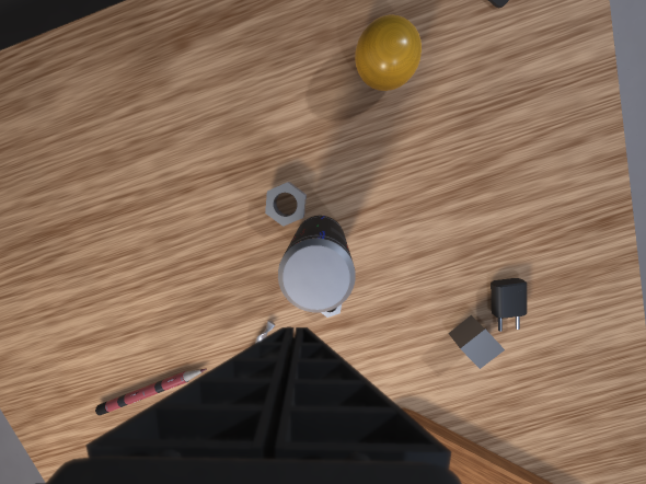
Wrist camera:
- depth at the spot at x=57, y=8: 0.380 m
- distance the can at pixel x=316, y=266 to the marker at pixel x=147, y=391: 0.306 m
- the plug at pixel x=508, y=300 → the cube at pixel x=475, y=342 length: 0.057 m
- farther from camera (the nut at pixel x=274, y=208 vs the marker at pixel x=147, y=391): The marker
